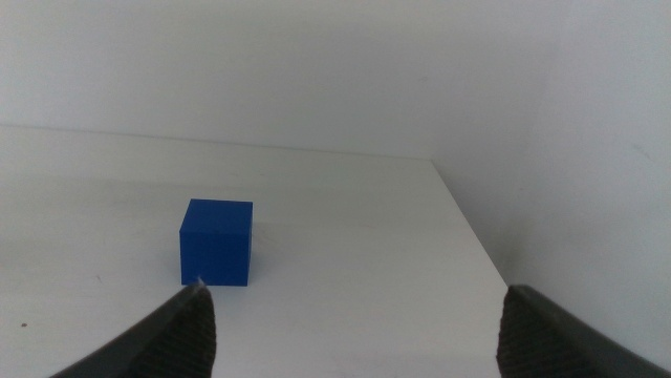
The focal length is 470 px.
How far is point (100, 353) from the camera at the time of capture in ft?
0.273

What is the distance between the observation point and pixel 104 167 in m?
0.547

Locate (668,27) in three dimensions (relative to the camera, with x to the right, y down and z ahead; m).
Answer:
(0.313, -0.150, 0.434)

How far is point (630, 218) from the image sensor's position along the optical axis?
1.521ft

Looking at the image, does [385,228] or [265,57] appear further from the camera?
[265,57]

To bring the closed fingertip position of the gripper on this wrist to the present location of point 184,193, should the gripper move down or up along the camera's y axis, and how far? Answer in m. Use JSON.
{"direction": "up", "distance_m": 0.030}

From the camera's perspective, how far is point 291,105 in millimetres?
627

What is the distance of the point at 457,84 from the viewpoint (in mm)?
622

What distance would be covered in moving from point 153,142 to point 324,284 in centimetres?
35.6

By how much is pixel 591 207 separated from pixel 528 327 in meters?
0.487

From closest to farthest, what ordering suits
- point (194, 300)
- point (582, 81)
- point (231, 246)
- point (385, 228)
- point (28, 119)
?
1. point (194, 300)
2. point (231, 246)
3. point (385, 228)
4. point (582, 81)
5. point (28, 119)

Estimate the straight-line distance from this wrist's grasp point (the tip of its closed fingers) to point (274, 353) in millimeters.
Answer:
224

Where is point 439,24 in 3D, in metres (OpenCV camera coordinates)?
(0.138, -0.206, 0.589)

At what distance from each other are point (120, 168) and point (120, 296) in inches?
9.23

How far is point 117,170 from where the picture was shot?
543 millimetres

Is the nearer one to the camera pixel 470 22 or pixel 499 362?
pixel 499 362

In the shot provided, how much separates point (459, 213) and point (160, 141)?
39.6cm

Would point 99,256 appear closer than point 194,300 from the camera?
No

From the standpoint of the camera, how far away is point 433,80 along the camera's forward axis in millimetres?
619

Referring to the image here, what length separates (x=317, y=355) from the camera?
0.328m

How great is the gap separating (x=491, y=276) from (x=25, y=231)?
16.51 inches

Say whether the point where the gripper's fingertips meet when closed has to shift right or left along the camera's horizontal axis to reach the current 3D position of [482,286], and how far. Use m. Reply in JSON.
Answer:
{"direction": "right", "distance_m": 0.131}

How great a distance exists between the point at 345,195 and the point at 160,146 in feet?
0.837

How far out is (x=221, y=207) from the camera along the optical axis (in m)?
0.398

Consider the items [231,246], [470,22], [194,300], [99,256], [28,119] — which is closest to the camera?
[194,300]

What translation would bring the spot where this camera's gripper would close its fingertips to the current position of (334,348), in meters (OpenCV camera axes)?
(-0.003, 0.078, 0.216)

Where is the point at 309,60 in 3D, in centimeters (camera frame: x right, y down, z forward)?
(-2.4, -16.6, 60.1)
